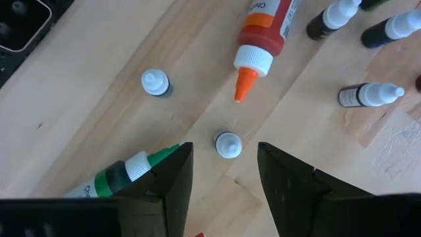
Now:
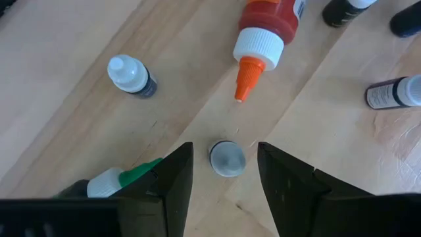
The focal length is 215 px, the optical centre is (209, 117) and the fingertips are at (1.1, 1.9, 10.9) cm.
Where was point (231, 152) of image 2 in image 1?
[231, 140]
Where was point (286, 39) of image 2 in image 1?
[274, 53]
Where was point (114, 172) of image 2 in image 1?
[143, 154]
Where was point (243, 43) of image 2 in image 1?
[240, 56]
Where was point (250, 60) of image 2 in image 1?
[246, 70]
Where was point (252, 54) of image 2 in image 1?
[248, 65]
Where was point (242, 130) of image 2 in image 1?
[240, 122]
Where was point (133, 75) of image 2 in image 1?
[159, 84]
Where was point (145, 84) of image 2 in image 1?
[166, 89]
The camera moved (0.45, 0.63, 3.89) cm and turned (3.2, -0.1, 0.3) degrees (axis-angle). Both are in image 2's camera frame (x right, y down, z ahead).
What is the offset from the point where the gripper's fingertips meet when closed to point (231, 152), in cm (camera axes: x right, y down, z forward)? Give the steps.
Same point in image 1: (231, 140)
Lens distortion: small
Without the rotation = (231, 140) rotated by (-3.2, 0.1, -0.3) degrees = (232, 152)
Parallax in x = 232 - 231 = 1 px, too small to triangulate
Estimated depth ≈ 11.0 cm
Right of the camera = (x - centre x) * depth / focal length = (231 - 209) * 11.0 / 215 = 1.1 cm
Down from the camera = (y - centre y) * depth / focal length = (152 - 117) * 11.0 / 215 = 1.8 cm
From the fingertips = (right, down, depth) - fingertips = (1.1, 1.8, 11.0) - (1.1, 1.9, 10.9) = (0.0, -0.1, 0.1) cm
If I closed now, would that point be between the fingertips? yes
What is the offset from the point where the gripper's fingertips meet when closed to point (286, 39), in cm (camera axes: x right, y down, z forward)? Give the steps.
Same point in image 1: (274, 53)
Lens distortion: small
Without the rotation = (274, 53) rotated by (-3.2, 0.1, -0.3) degrees = (273, 66)
Parallax in y = 66 - 39 = 27 px
Pixels from centre = 66 - 117 = -51 px
Depth = (focal length * move down - pixels from centre * move ahead) / parallax = (215 * 0.63 - (-51) * 3.89) / 27 = (135.45 - (-198.39)) / 27 = 333.84 / 27 = 12.4 cm
Right of the camera = (x - centre x) * depth / focal length = (286 - 209) * 12.4 / 215 = 4.4 cm
Down from the camera = (y - centre y) * depth / focal length = (39 - 117) * 12.4 / 215 = -4.5 cm
From the fingertips = (right, down, depth) - fingertips = (4.4, -4.5, 12.4) - (1.1, 1.9, 10.9) = (3.3, -6.4, 1.5) cm
If I closed now, would that point be between the fingertips? no
